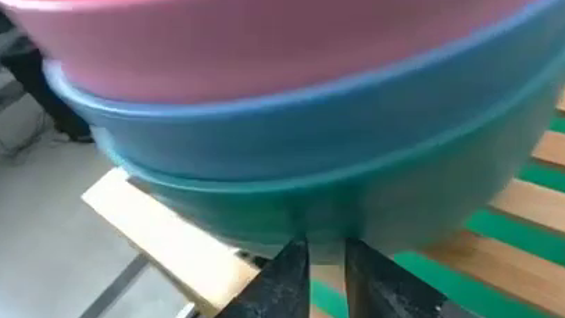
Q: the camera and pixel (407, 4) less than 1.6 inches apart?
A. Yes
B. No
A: B.
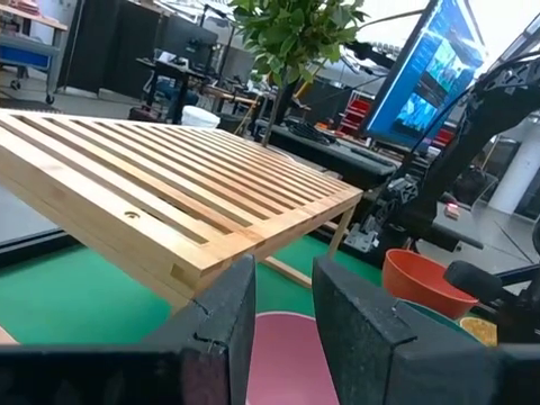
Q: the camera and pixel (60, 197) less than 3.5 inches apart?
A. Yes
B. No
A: B.
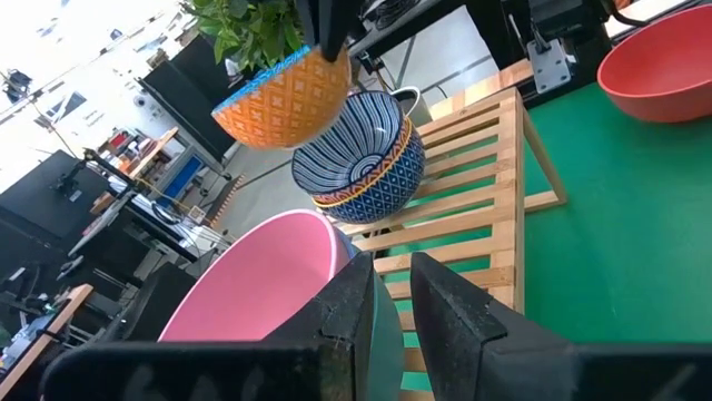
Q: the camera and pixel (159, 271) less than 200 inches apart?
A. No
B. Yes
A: B.
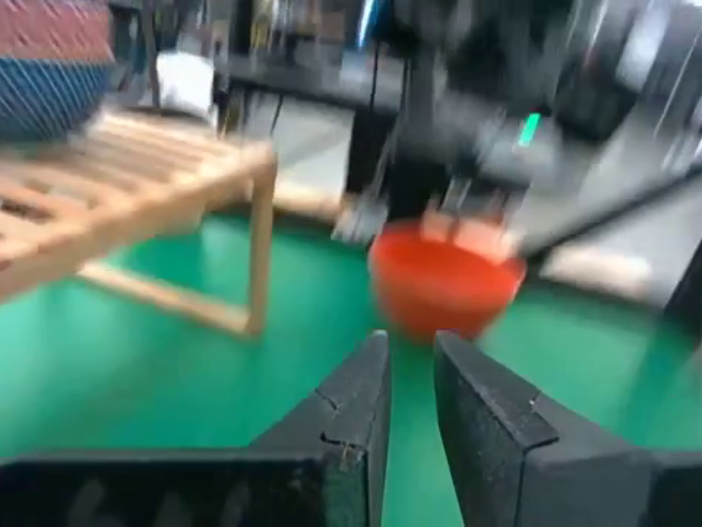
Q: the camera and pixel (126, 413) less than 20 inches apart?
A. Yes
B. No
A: A.
